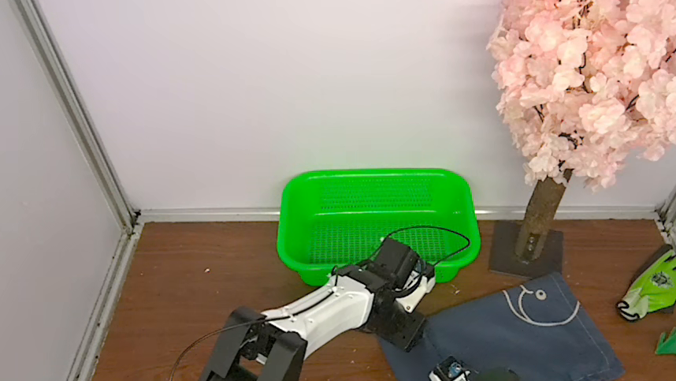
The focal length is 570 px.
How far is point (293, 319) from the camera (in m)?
0.640
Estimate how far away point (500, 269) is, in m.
1.144
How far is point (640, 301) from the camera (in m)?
1.064
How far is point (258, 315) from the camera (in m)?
0.624
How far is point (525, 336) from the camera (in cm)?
103.3
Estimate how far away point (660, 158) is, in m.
0.778
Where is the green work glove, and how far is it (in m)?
(666, 278), 1.097 m
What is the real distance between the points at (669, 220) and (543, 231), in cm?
35.9
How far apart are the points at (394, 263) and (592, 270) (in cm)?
49.3
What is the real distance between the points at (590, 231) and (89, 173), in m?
1.032
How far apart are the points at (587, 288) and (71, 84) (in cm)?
101.8
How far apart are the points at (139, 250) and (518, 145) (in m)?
0.783
